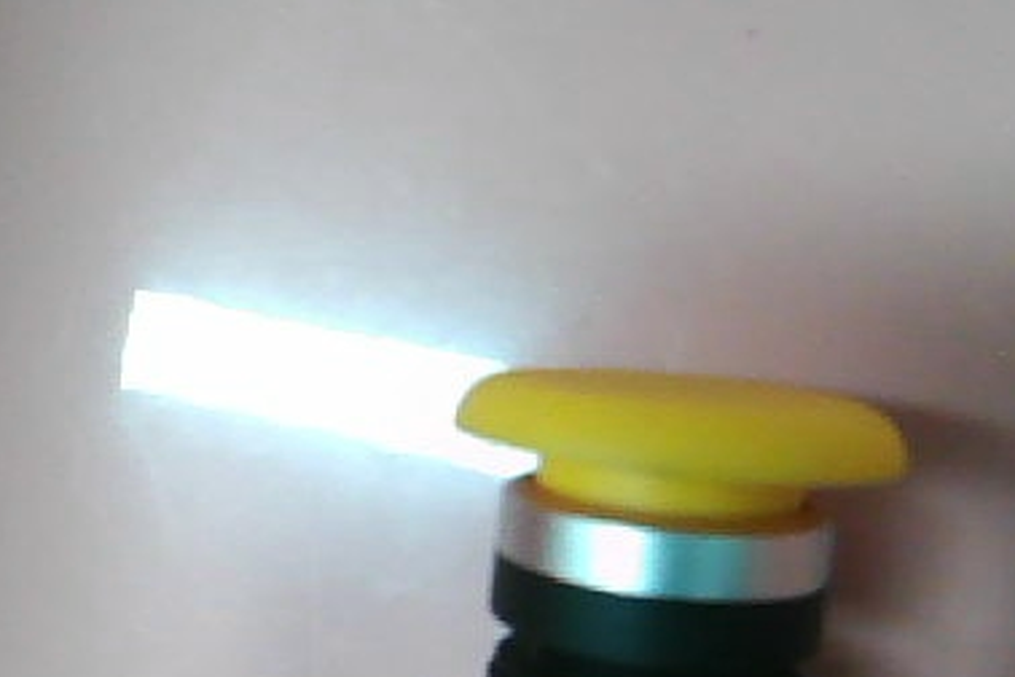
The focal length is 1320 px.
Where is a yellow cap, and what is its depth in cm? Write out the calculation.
Location: (635, 444)
Edge pixels: (477, 434), (906, 464)
Apparent span = √((906 - 477)² + (464 - 434)²) = 430 px
True span ≈ 3.8 cm
Distance from the camera = focal length × true span / apparent span = 1320 × 3.8 / 430 = 11.7 cm
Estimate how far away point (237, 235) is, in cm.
14.3
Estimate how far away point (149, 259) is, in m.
0.145
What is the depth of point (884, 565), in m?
0.139
